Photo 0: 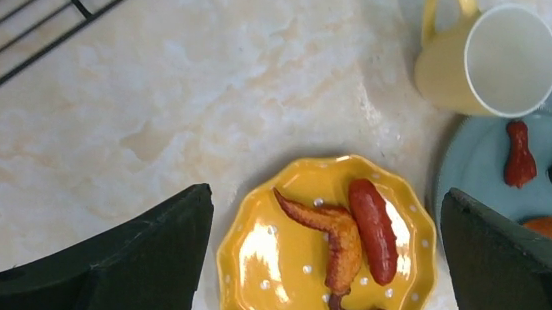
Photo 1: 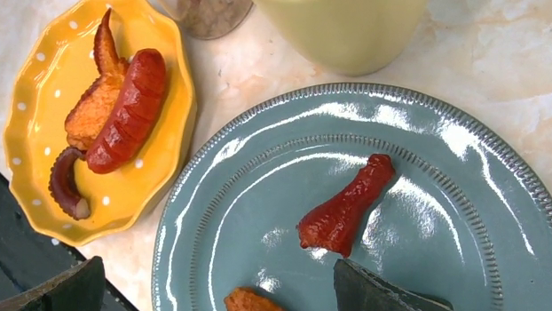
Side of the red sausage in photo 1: left.
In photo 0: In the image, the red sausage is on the right.
